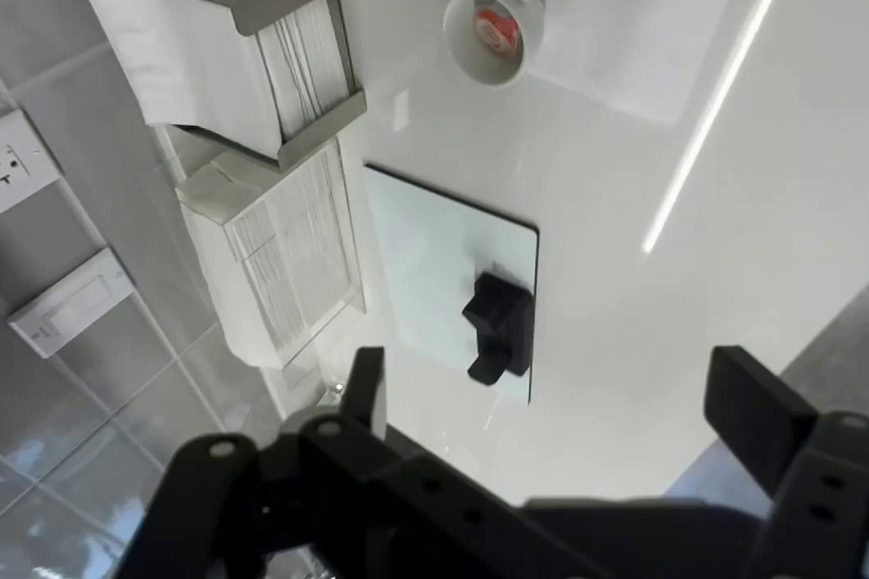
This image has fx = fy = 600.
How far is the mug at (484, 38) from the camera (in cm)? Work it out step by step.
True size ≈ 6.1 cm
Edge pixels: (444, 38), (542, 38)
Apparent size = 542 - 444 = 98 px
Depth = focal length × true size / apparent size = 600 × 6.1 / 98 = 37.3 cm
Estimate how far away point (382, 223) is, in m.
0.656
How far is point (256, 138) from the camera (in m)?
0.498
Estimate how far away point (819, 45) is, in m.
0.308
